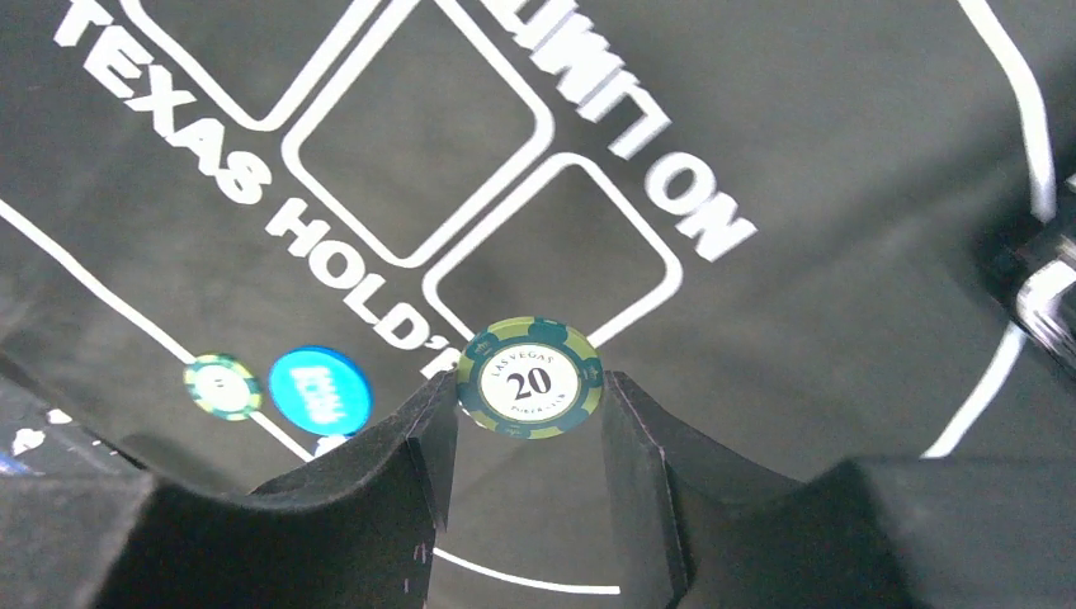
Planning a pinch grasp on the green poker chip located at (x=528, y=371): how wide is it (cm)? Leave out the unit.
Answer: 4
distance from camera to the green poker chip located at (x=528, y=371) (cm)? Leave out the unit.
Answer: 14
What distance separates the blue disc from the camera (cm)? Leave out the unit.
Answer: 27
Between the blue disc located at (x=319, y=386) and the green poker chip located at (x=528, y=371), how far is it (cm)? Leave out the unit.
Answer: 17
